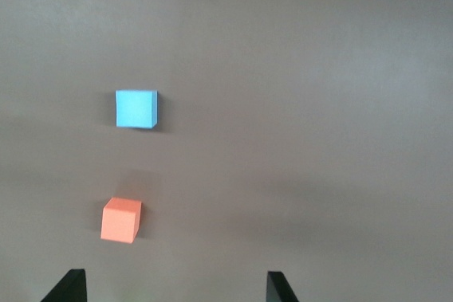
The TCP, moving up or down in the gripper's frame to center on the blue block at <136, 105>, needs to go 119 millimetres up.
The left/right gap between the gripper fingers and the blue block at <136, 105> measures 91 millimetres to the left.
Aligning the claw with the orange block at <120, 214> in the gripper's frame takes 132 millimetres to the left and 78 millimetres down.
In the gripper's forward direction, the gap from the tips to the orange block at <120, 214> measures 405 millimetres.
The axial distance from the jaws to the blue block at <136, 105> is 369 millimetres.
